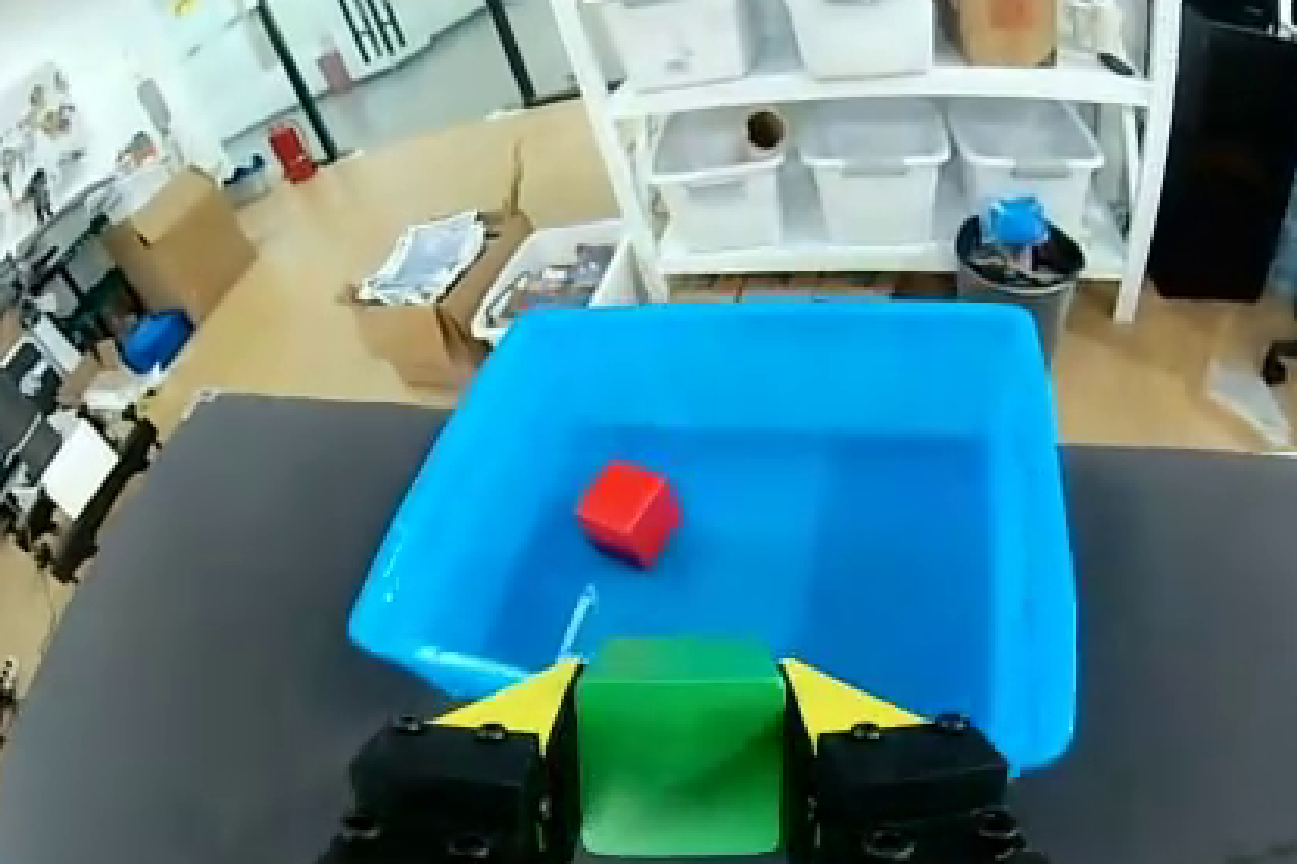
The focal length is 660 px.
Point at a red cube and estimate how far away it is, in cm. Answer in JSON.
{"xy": [628, 509], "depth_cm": 25.6}
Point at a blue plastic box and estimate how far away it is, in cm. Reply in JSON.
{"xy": [840, 488], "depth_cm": 27.4}
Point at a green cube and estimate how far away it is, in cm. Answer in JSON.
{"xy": [678, 768], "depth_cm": 9.6}
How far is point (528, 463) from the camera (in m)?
0.299
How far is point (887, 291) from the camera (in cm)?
139.4
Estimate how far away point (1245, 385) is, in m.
1.052
